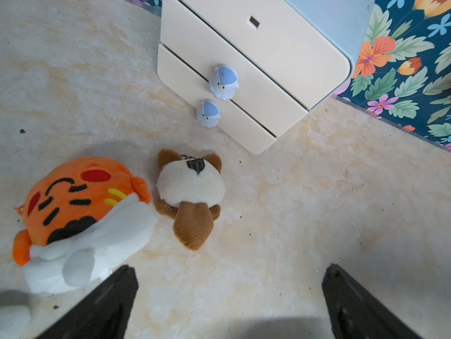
<question>Could you estimate how far the brown-and-white dog plush at (x=190, y=181) is from the fingertips of the gripper?
a. 0.123 m
b. 0.035 m
c. 0.053 m
d. 0.081 m</question>
<answer>a</answer>
